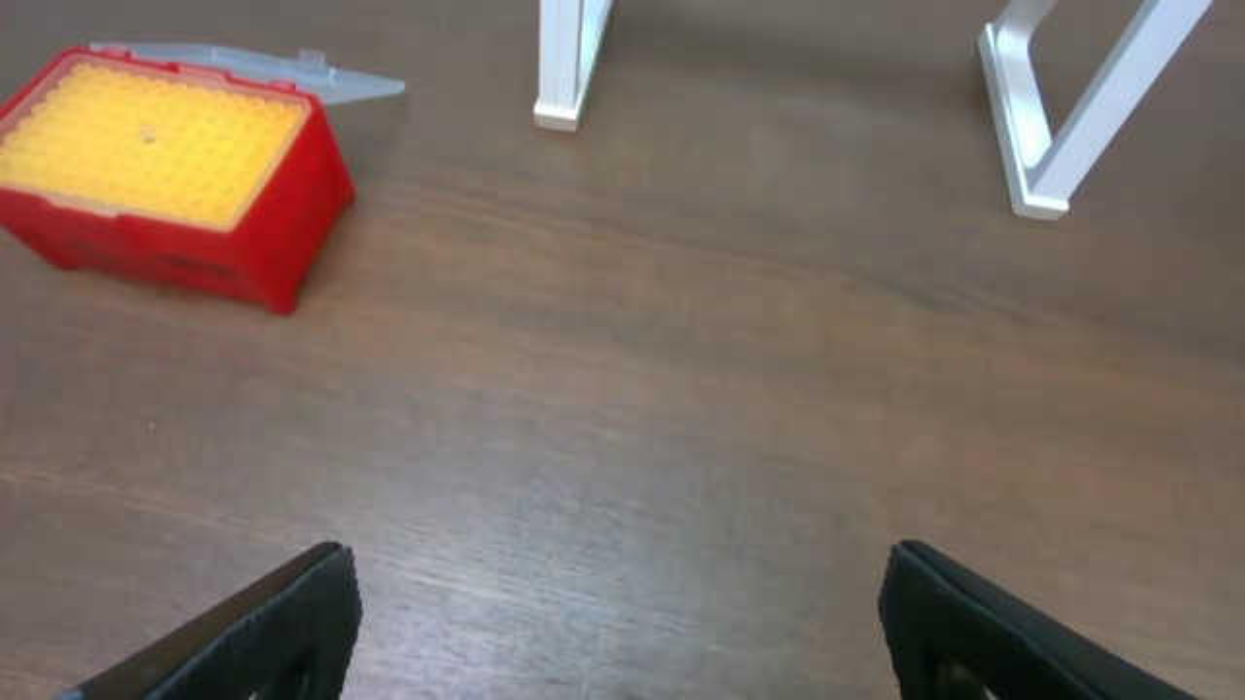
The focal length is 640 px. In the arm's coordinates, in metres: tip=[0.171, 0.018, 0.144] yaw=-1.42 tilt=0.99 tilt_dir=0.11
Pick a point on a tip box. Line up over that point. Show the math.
Tip box: at (168, 175)
Where the gripper would land: (590, 638)
Offset right in the picture: about -0.183 m
Offset up in the picture: about 0.163 m
Picture right, in the arm's axes = (cos(yaw), sin(yaw)) = (cos(-1.42), sin(-1.42)) = (0.150, -0.989)
Picture up, in the arm's axes = (-sin(yaw), cos(yaw)) = (0.989, 0.150)
Move = offset right * picture right + offset up * picture up = -0.183 * (0.150, -0.989) + 0.163 * (0.989, 0.150) = (0.134, 0.205) m
New position = tip + move = (0.171, 0.018) + (0.134, 0.205) = (0.305, 0.223) m
Distance to move = sqrt(0.134^2 + 0.205^2) = 0.245 m
Lined up before the move (within 0.02 m)? 0.245 >= 0.02, so no
